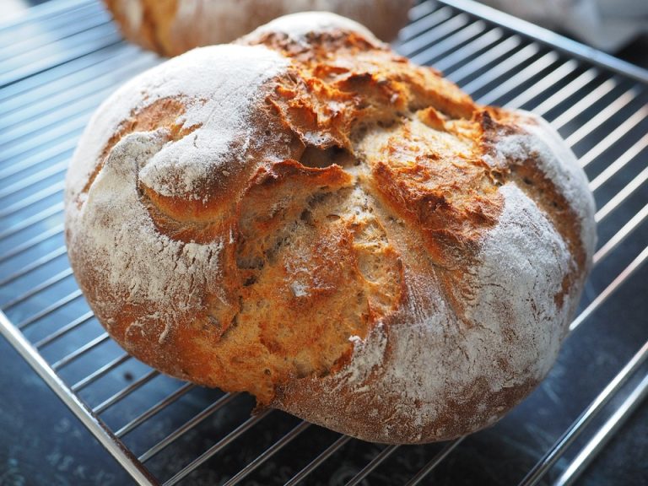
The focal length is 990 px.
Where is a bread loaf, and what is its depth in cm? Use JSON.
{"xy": [332, 233], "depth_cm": 45.1}
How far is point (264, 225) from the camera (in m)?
0.451
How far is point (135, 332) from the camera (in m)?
0.467
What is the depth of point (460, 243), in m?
0.451
